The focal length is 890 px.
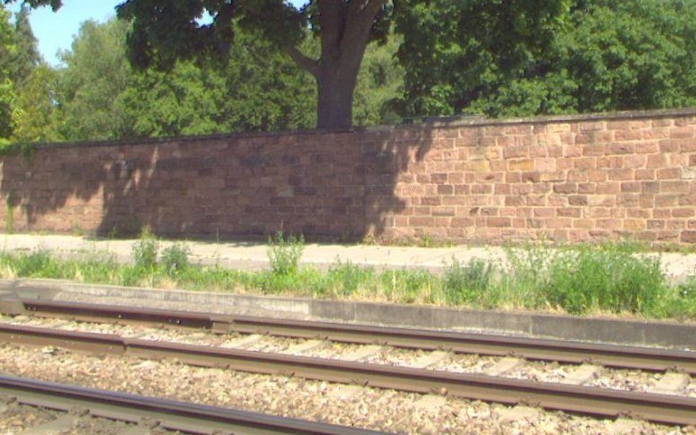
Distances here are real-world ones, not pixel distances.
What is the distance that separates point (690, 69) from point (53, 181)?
44.2 metres

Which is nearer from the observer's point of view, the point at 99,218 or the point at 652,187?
the point at 652,187

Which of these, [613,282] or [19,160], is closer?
[613,282]

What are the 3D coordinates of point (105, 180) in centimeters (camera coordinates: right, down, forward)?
(-531, -78, 1917)

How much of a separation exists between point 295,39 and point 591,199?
5.71m

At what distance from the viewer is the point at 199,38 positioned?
1819cm

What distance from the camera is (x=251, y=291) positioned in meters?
10.3

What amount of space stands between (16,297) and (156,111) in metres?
65.0

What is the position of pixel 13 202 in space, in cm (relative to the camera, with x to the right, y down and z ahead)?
(-793, -35, 2070)

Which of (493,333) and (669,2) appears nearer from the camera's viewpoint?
(493,333)

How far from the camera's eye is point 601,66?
49.6 metres

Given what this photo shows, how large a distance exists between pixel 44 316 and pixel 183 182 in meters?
7.83

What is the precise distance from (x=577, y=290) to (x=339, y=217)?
7.89m

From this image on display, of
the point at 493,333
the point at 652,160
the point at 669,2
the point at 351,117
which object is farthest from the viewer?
the point at 669,2

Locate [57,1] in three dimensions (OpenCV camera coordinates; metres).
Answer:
(-5.98, -4.26, 17.94)

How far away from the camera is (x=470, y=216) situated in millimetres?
14957

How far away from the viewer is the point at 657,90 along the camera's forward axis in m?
52.0

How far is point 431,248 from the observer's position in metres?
15.1

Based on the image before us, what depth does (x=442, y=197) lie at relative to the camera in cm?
1519

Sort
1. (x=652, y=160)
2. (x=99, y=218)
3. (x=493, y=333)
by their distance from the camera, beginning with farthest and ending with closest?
1. (x=99, y=218)
2. (x=652, y=160)
3. (x=493, y=333)

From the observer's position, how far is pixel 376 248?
1532 cm

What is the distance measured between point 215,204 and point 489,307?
9.81 meters

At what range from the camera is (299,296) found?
390 inches
